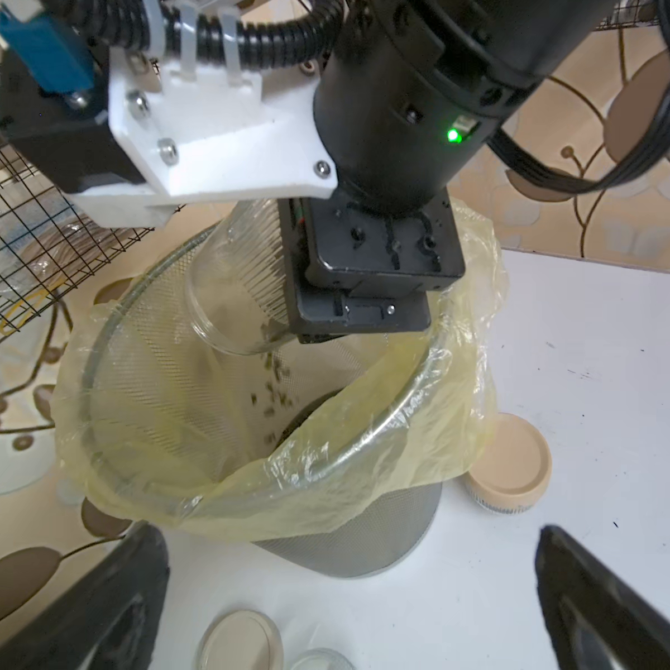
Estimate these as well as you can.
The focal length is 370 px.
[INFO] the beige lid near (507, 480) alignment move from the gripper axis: 5.6 inches to the right; 6.9 inches down.
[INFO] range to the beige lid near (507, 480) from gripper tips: 11.5 inches.
